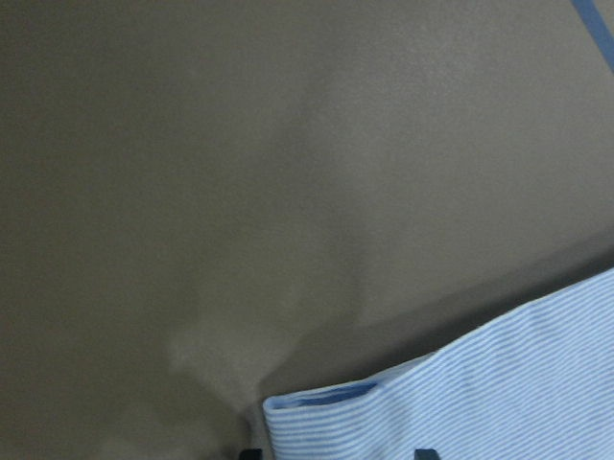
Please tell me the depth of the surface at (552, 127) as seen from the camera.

Around 20 cm.

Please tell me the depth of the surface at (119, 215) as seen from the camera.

Around 14 cm.

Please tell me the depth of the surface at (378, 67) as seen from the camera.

Around 16 cm.

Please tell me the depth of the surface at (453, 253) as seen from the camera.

Around 19 cm.

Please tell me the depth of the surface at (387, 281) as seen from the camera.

Around 18 cm.

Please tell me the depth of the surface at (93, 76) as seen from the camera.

Around 13 cm.

